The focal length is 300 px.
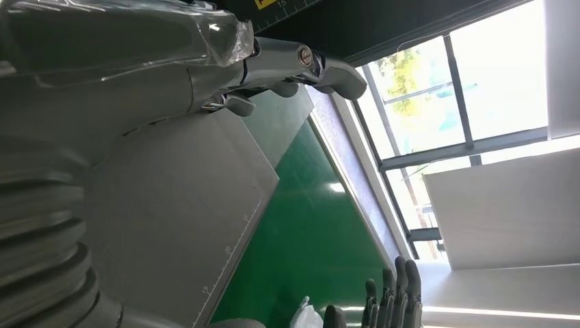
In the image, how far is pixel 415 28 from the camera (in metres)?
0.171

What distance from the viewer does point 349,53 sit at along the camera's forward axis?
0.630 feet
